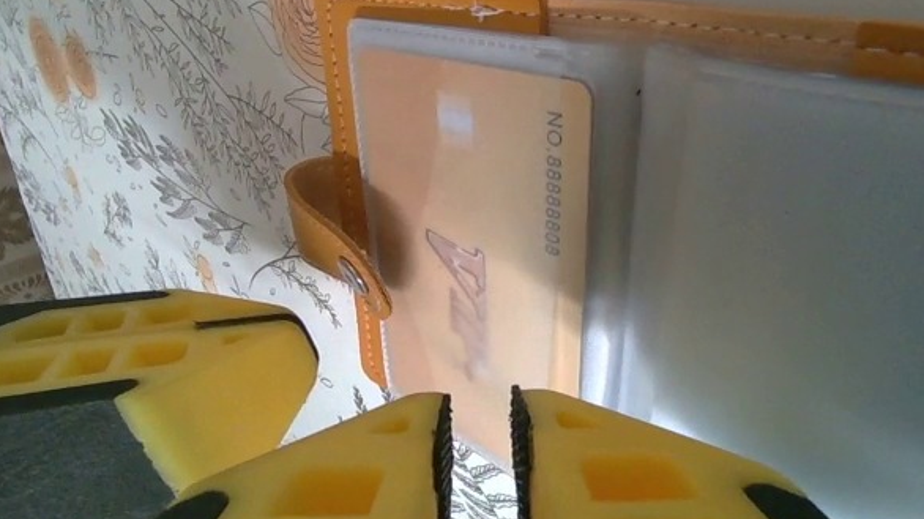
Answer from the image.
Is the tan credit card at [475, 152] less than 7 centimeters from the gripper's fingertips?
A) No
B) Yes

B)

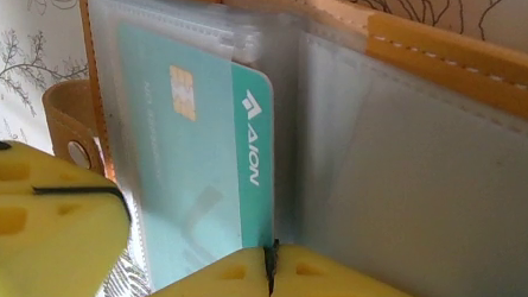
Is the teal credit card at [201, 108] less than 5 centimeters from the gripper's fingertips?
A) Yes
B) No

A)

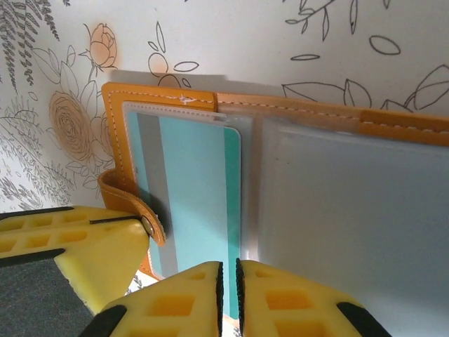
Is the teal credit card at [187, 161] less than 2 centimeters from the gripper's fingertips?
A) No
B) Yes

A)

